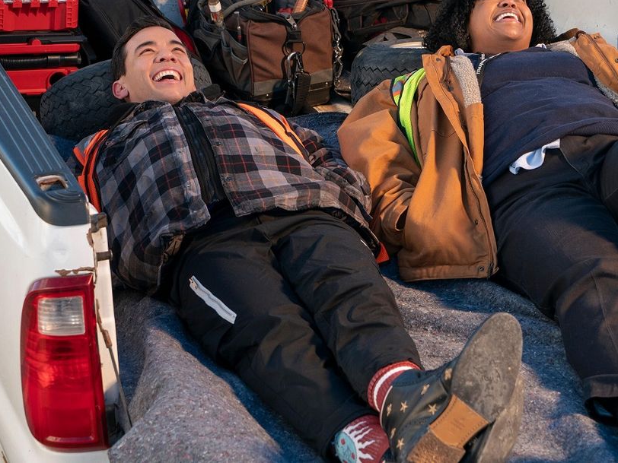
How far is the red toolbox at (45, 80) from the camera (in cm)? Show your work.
Opposite edges: (6, 73), (78, 69)
Physical size ≈ 28.7 cm
Size in the image = √((78 − 6)² + (73 − 69)²) = 72 px
Focal length ≈ 950 px
Depth = focal length × physical size ÷ size in the image = 950 × 28.7 ÷ 72 = 378.7 cm
